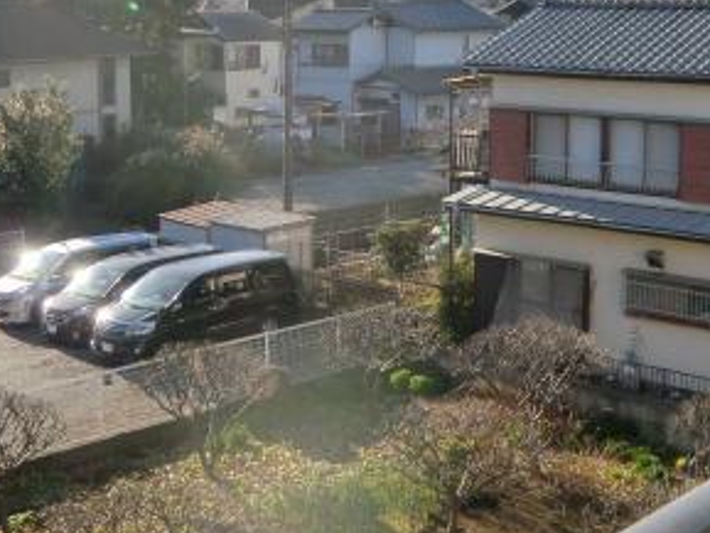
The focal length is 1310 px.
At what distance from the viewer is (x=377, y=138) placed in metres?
28.6

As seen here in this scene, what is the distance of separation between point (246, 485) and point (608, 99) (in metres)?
5.90

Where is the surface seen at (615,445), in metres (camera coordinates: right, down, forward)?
(2.16, 1.48, 11.12)

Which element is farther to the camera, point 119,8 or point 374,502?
point 119,8

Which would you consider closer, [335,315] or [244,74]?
[335,315]

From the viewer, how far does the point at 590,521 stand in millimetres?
9329

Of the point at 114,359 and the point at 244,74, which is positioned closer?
the point at 114,359

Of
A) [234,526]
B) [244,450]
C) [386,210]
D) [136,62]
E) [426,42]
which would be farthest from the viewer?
[426,42]

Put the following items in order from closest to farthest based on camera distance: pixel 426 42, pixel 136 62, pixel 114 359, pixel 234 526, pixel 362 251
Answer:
1. pixel 234 526
2. pixel 114 359
3. pixel 362 251
4. pixel 136 62
5. pixel 426 42

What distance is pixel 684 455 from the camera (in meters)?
10.9

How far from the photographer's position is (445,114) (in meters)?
29.1

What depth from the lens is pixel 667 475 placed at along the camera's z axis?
406 inches

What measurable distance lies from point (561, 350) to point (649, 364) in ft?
6.36

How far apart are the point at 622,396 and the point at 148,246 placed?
247 inches

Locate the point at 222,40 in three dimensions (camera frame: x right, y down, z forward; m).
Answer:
(-2.94, -5.01, 28.77)

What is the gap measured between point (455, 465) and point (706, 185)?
5.10 metres

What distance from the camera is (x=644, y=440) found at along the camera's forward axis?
11.4 metres

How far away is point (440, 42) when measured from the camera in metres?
30.4

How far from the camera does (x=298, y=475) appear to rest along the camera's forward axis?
1018 centimetres

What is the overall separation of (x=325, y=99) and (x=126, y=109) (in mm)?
6988

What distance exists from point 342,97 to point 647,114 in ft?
56.1

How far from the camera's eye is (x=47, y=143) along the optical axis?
1844 cm

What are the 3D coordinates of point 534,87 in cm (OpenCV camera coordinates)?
(192, -192, 1403)
